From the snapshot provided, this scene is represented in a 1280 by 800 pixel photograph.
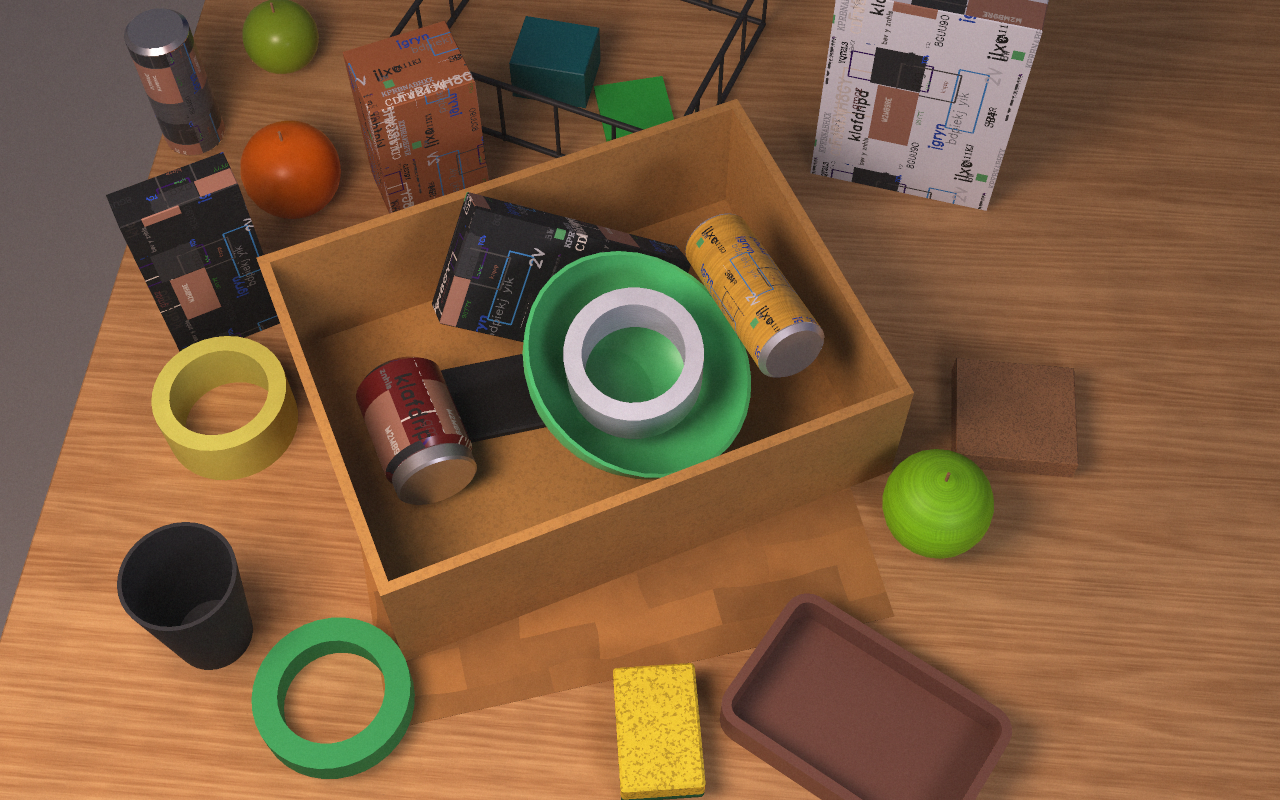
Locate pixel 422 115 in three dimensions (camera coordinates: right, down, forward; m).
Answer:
(-0.172, -0.225, 1.210)

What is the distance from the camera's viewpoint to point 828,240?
131.1cm

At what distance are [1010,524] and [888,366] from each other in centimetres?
17.3

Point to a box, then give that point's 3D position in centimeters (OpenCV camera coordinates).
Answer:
(197, 251), at (-33.3, -11.2, 115.3)

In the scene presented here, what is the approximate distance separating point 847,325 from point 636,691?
0.314 meters

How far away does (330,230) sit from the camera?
1318mm

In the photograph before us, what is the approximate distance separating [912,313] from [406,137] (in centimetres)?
43.8

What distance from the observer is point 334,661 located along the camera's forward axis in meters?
1.119

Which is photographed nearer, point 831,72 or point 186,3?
point 831,72

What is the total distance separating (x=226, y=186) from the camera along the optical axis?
3.654 ft

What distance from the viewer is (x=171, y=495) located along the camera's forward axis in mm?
1189

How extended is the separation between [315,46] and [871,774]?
0.805 metres

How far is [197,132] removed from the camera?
1333mm

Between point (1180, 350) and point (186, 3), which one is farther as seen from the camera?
point (186, 3)

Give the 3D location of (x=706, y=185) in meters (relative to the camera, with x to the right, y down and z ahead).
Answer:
(0.057, -0.182, 1.301)

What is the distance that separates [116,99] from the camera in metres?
2.469

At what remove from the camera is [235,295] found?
3.982 ft

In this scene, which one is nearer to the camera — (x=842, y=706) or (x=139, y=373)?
(x=842, y=706)

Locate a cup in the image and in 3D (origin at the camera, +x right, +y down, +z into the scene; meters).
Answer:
(186, 591), at (-0.331, 0.140, 1.119)
